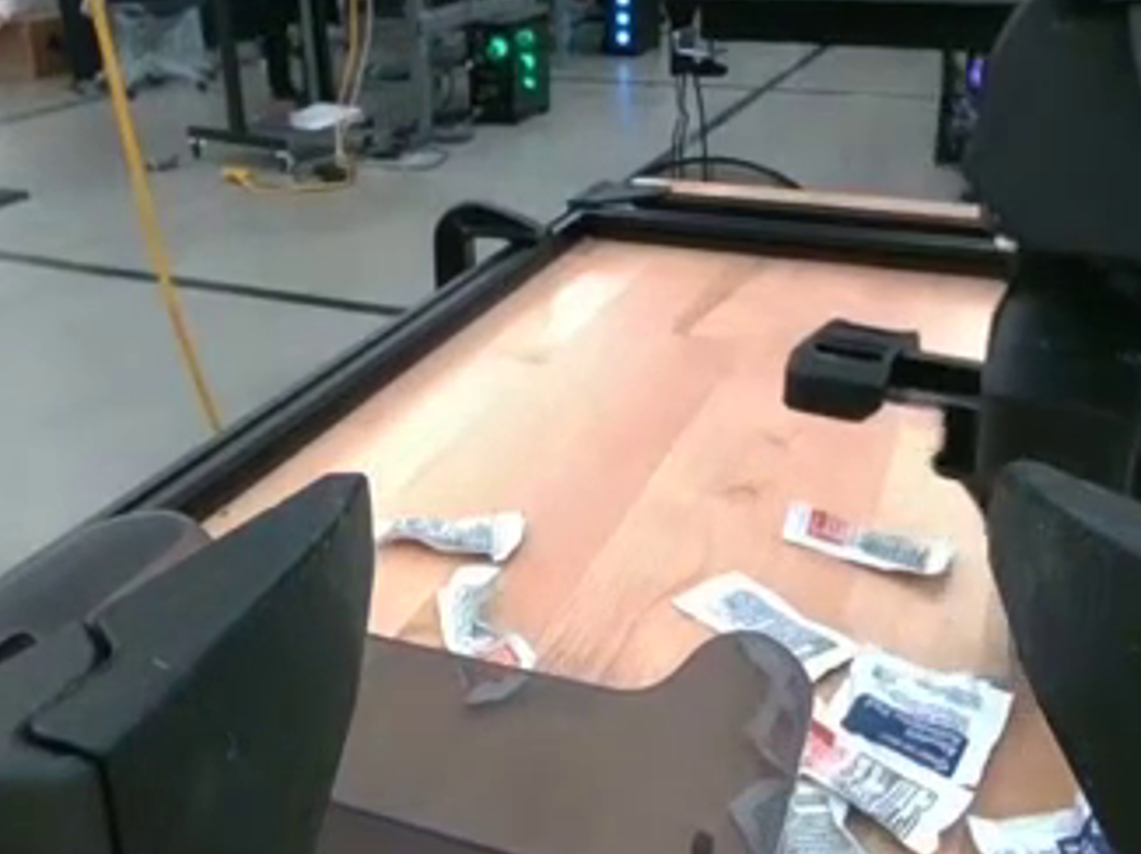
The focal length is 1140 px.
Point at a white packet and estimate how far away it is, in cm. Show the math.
Pixel: (736, 607)
Edge pixels: (701, 588), (844, 662)
Apparent size = sqrt((844 - 701)^2 + (662 - 588)^2) = 161 px
Physical size ≈ 5.7 cm
Depth = focal length * physical size / apparent size = 1140 * 5.7 / 161 = 40.4 cm
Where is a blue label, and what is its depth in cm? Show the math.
Pixel: (904, 733)
Edge pixels: (852, 708), (961, 756)
Apparent size = sqrt((961 - 852)^2 + (756 - 708)^2) = 119 px
Physical size ≈ 3.3 cm
Depth = focal length * physical size / apparent size = 1140 * 3.3 / 119 = 31.6 cm
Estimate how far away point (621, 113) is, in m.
5.084
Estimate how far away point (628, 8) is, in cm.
546.1
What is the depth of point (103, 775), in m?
0.059
